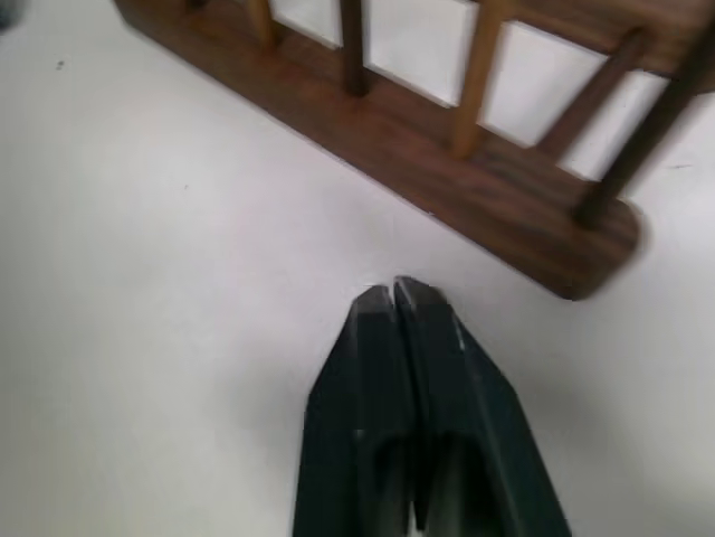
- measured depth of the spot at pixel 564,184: 11.1 cm
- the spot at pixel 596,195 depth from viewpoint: 9.6 cm
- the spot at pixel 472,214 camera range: 11.9 cm
